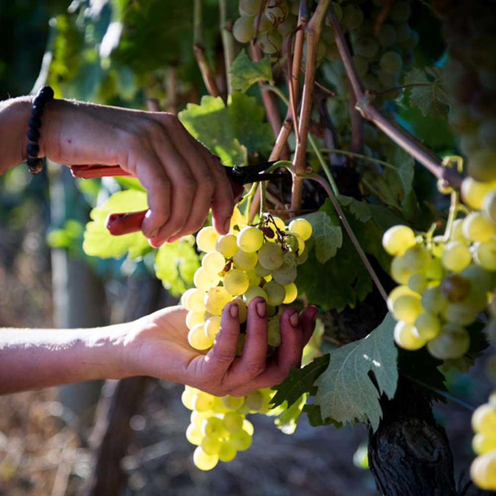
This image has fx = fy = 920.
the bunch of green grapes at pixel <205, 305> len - 20.2 cm
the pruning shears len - 16.8 cm
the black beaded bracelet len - 6.8 cm
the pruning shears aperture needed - 4.8 cm
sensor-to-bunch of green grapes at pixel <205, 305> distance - 71.8 cm
